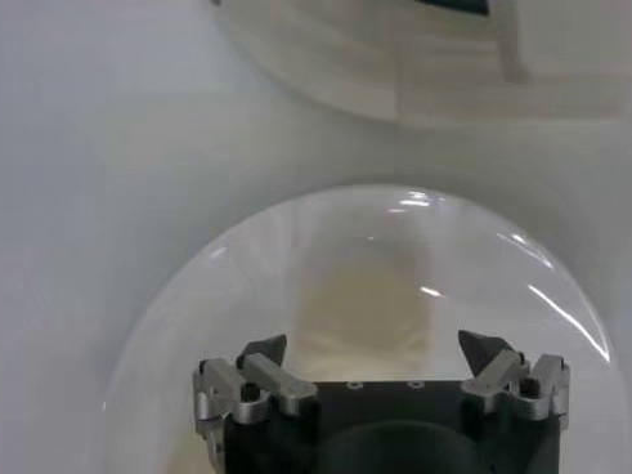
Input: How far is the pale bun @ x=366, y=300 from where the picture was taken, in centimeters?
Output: 26 centimeters
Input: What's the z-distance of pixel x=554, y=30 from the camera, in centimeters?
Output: 27 centimeters
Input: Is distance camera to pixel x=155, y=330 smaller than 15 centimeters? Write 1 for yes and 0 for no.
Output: 0
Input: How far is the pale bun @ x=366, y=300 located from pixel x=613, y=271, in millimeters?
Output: 172 millimeters
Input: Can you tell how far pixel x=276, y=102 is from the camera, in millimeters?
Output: 269 millimeters
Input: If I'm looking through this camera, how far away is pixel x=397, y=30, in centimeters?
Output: 27 centimeters
